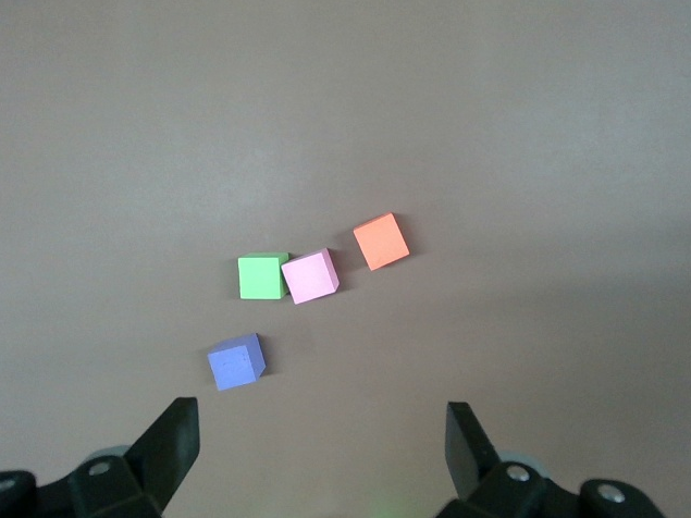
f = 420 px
Q1. Please tell me whether the spot at (x=113, y=84) or the spot at (x=139, y=458) is farther from the camera. Format: JSON
A1. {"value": "spot at (x=113, y=84)"}

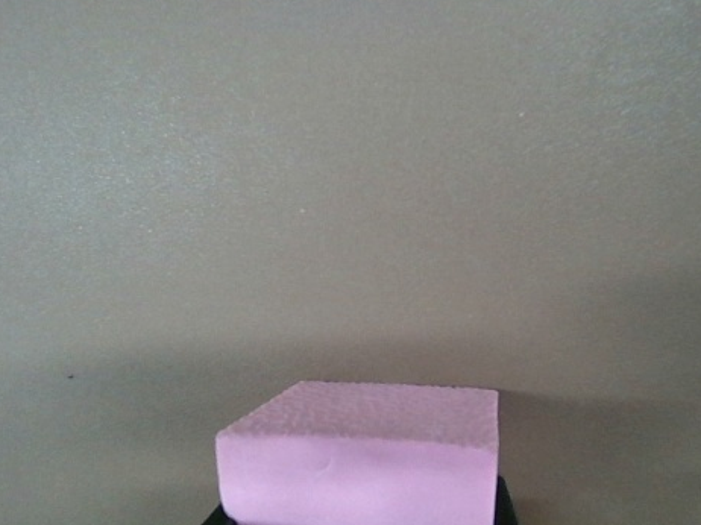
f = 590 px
Q2. Please tell me whether the spot at (x=648, y=208) or the spot at (x=87, y=431) is farther from the camera. Format: JSON
A2. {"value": "spot at (x=87, y=431)"}

